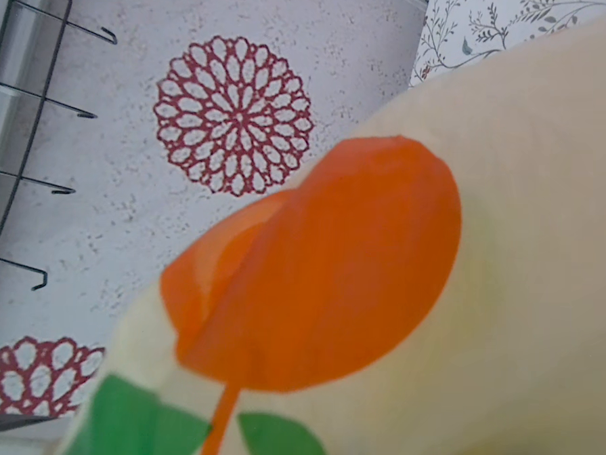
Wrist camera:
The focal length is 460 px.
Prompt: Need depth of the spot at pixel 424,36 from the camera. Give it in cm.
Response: 52.0 cm

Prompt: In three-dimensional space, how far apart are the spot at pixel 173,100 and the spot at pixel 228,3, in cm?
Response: 11.9 cm

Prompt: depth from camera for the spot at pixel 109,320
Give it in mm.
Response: 566 mm

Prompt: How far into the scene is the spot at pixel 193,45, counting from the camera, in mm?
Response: 543 mm

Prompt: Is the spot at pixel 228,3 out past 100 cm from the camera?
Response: no

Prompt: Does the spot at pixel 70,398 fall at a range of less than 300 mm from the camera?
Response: no

